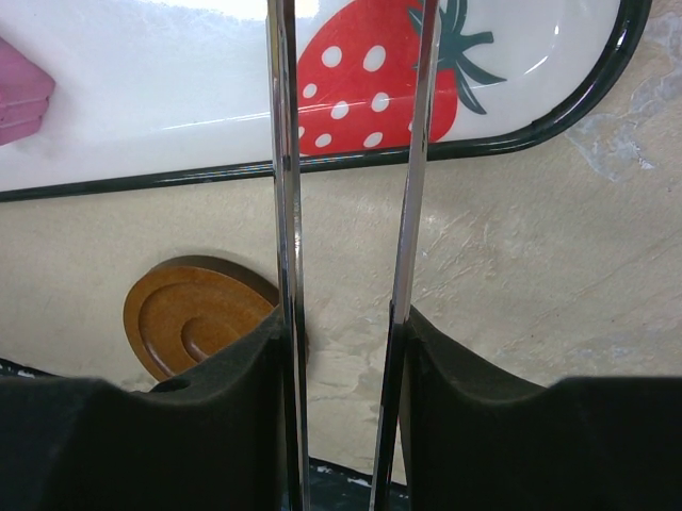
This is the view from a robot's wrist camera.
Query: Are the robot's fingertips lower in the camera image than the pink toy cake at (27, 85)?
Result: Yes.
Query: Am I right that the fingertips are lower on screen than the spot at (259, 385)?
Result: No.
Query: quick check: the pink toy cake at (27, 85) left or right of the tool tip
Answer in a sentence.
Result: The lateral correction needed for the pink toy cake at (27, 85) is to the left.
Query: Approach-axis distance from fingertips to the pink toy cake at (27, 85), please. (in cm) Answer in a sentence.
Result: Moving straight along its axis, the tool tip reaches the level of the pink toy cake at (27, 85) after 8.5 cm.
